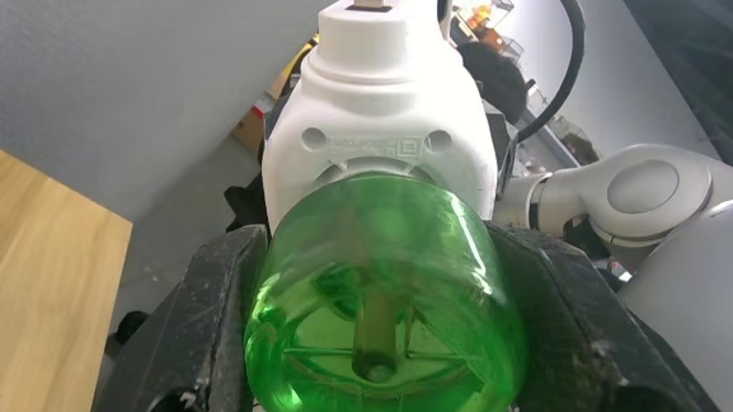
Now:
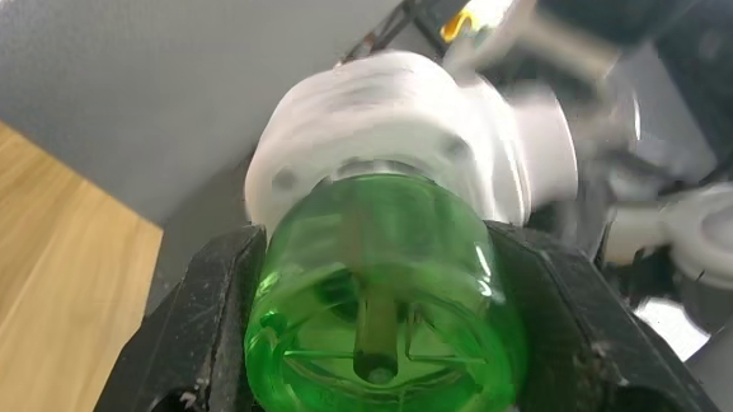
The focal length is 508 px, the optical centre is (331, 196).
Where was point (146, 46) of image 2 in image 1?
[105, 41]
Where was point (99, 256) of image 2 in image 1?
[67, 250]
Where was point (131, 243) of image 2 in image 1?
[99, 236]
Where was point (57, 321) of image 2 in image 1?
[26, 314]
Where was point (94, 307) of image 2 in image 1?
[64, 299]
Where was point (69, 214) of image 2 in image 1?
[34, 211]
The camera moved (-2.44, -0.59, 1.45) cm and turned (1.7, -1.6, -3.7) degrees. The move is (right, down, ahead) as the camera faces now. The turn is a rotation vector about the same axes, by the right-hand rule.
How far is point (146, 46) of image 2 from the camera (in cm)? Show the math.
Match in image 1: (105, 41)
Lens distortion: small
Corrected for the turn = (105, 41) rotated by (-1.7, 1.6, 3.7) degrees = (133, 46)
Parallax in x = 133 - 146 = -13 px
Pixels from centre = 133 - 331 = -198 px
Depth = (focal length * move right - pixels from centre * move ahead) / parallax = (508 * (-2.44) - (-198) * 1.45) / (-13) = (-1239.52 - (-287.1)) / (-13) = -952.42 / (-13) = 73.3 cm
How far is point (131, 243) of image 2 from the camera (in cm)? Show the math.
Match in image 1: (99, 236)
Lens distortion: small
Corrected for the turn = (99, 236) rotated by (-1.7, 1.6, 3.7) degrees = (113, 236)
Parallax in x = 113 - 131 = -18 px
Pixels from centre = 113 - 331 = -218 px
Depth = (focal length * move right - pixels from centre * move ahead) / parallax = (508 * (-2.44) - (-218) * 1.45) / (-18) = (-1239.52 - (-316.1)) / (-18) = -923.42 / (-18) = 51.3 cm
